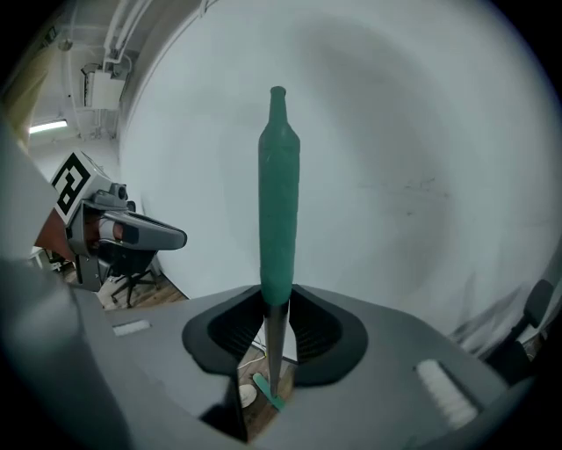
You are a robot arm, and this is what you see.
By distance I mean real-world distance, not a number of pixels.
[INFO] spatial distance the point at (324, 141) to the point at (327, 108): 6.7 cm
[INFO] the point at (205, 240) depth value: 47.0 cm
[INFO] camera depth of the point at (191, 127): 34.3 cm
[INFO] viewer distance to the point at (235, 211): 35.8 cm
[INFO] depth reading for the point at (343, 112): 18.6 cm
